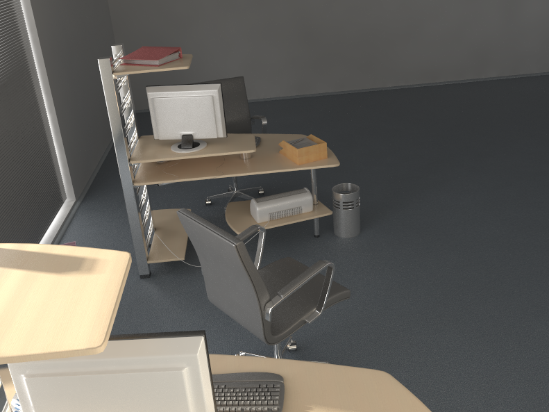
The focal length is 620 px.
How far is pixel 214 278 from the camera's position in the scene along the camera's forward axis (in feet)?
9.88

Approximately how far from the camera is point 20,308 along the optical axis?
1.42m

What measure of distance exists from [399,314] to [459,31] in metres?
5.78

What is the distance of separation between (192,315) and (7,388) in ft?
6.80

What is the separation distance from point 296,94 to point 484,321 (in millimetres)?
5502

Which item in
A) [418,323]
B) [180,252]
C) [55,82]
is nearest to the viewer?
[418,323]

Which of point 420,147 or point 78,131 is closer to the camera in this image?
point 78,131

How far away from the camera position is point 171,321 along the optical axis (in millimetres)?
3900

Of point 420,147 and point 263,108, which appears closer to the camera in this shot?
point 420,147

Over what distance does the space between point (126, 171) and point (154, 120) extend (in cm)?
40

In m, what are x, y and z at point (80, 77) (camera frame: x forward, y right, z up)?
(6.28, -1.98, 1.31)

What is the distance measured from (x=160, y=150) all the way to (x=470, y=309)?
2257 millimetres

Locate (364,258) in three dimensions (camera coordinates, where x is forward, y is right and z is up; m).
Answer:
(4.42, 0.64, -0.38)

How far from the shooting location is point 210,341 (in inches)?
145

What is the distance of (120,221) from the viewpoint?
17.5 feet

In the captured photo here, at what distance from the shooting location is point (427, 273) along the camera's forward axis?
13.7ft

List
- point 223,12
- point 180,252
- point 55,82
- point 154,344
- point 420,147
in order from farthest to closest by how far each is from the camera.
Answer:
point 223,12 > point 420,147 > point 55,82 > point 180,252 > point 154,344

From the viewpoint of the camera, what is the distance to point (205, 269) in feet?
10.0

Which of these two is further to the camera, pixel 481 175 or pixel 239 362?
pixel 481 175

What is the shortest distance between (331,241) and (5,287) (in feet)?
11.0

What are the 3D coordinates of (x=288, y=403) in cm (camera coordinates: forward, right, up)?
(212, 5, -68)

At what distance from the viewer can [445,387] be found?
10.4ft

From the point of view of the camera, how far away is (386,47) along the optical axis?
8395mm
